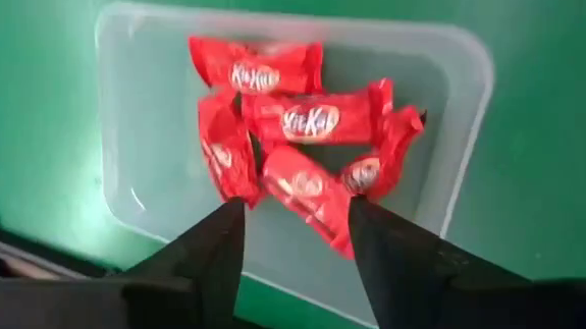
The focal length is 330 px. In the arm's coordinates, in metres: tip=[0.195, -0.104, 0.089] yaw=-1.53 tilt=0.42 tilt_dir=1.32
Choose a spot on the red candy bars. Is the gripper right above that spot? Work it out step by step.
Red candy bars: pixel (291, 150)
Spot straight below the gripper: (348, 153)
Gap right in the image ≈ -0.028 m
Gap up in the image ≈ 0.003 m
Image right, in the arm's axes = (cos(yaw), sin(yaw)) = (cos(-1.53), sin(-1.53)) = (0.041, -0.999)
Image up, in the arm's axes = (-sin(yaw), cos(yaw)) = (0.999, 0.041)
Move = gap right · image right + gap up · image up = -0.028 · (0.041, -0.999) + 0.003 · (0.999, 0.041) = (0.002, 0.028) m
New position = tip + move = (0.195, -0.104) + (0.002, 0.028) = (0.197, -0.076) m
Distance to move = √(0.002² + 0.028²) = 0.028 m
Lined up (within 0.02 m)? 0.028 ≥ 0.02, so no
